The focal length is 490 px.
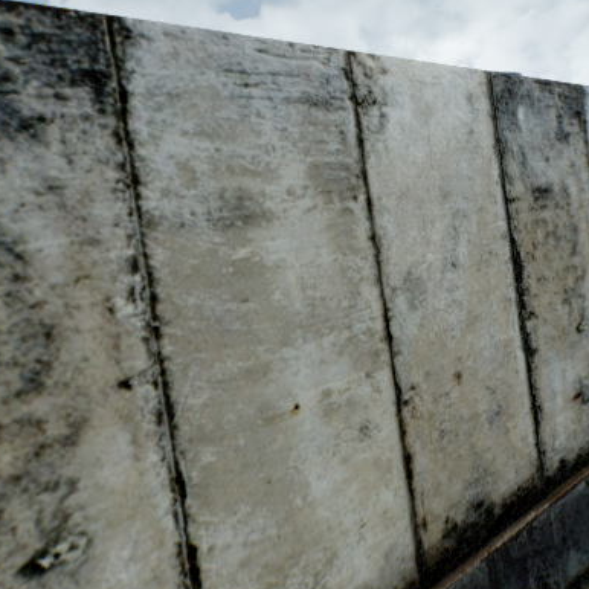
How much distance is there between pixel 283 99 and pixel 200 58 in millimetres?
423

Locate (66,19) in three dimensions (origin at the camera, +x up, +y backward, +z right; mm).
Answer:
(1026, -1776, -842)

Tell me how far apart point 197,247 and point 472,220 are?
184cm

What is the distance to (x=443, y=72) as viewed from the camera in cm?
288

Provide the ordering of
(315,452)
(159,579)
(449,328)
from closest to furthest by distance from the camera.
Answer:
(159,579), (315,452), (449,328)

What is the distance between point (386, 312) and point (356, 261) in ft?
1.12

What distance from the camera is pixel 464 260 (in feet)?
9.79

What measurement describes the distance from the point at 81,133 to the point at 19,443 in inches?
43.5

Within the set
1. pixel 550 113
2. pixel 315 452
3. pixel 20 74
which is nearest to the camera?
pixel 20 74

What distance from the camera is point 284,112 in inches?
89.7

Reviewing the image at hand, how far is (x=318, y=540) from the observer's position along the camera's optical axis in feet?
7.92

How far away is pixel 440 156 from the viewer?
9.40ft

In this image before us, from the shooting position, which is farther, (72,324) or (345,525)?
(345,525)

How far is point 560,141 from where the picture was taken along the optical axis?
3606 millimetres

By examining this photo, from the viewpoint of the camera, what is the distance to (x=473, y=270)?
3.03 meters

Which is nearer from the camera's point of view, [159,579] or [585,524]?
[159,579]

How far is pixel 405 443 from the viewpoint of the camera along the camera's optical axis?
272cm

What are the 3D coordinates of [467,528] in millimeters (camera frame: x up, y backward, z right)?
(-1383, -2996, 1044)

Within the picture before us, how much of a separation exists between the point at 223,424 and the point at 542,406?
244cm

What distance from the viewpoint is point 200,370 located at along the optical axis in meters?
2.09

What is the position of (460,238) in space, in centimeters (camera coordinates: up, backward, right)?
(35, -296, 104)

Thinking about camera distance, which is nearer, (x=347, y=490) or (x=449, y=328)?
(x=347, y=490)

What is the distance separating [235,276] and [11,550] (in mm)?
1210
